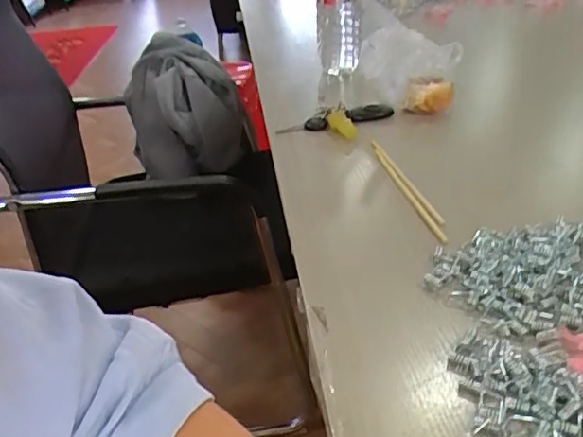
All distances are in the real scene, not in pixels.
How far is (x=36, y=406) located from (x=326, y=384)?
0.180m

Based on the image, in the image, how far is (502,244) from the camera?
450 mm

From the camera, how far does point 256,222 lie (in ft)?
3.111

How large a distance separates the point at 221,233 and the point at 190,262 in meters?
0.133

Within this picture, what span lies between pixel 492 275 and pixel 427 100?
12.52 inches

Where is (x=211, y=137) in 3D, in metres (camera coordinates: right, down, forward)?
(-0.169, -0.171, 1.201)

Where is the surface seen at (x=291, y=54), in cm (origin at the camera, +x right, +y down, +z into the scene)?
(-0.1, -30.0, 103.8)

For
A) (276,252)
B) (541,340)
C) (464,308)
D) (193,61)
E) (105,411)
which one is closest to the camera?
(105,411)

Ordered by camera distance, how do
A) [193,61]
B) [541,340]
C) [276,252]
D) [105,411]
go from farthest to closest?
[193,61] > [276,252] > [541,340] > [105,411]

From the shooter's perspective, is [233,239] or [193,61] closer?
[233,239]

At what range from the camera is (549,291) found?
0.402 meters

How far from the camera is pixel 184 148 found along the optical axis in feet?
3.865

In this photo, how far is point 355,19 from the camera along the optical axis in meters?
0.781

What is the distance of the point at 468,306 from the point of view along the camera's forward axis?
0.404 m

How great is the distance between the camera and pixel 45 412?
0.231 metres

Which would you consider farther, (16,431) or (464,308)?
(464,308)

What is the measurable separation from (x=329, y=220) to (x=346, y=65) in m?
0.364

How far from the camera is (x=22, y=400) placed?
0.225 metres

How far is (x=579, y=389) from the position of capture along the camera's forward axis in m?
0.324

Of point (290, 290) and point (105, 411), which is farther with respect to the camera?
point (290, 290)

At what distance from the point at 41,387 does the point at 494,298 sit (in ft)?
0.985

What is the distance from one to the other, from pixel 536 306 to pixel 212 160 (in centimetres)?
89.4

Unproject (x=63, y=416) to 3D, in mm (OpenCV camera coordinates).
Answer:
(-95, 82, 236)
